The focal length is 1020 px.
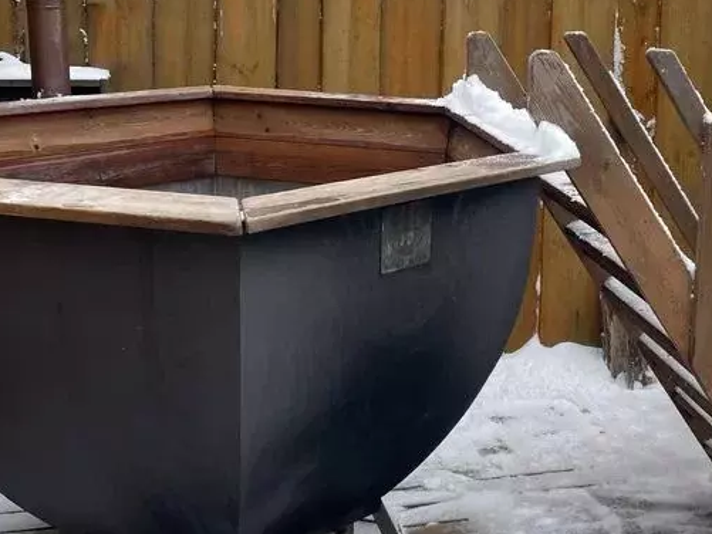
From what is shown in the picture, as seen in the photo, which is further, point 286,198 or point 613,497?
point 613,497

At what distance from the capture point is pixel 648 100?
291cm

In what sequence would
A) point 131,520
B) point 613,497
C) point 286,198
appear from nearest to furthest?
point 286,198 < point 131,520 < point 613,497

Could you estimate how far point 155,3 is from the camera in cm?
268

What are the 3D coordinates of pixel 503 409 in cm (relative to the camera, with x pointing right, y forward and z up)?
(42, 288, -40)

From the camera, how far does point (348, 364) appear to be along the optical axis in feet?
4.84

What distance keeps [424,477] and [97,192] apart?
1.42 meters

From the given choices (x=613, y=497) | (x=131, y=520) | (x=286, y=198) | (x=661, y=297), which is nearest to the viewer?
(x=286, y=198)

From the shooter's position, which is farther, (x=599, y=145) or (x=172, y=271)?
(x=599, y=145)

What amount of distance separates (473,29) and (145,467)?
5.71 feet

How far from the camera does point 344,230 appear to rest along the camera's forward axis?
1.38 metres

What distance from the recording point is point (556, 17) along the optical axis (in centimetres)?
281

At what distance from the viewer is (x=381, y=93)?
284cm

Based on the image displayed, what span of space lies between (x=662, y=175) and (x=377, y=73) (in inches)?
39.4

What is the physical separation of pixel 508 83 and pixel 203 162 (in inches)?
27.0

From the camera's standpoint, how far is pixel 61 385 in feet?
4.80

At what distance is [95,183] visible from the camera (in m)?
2.12

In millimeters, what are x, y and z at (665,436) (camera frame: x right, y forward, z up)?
(828, 2706, -457)

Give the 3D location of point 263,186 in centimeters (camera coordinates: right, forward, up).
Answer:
(-20, 229, 18)

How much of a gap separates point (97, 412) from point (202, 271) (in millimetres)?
283

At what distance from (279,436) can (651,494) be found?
4.25 ft

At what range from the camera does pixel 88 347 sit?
142 cm
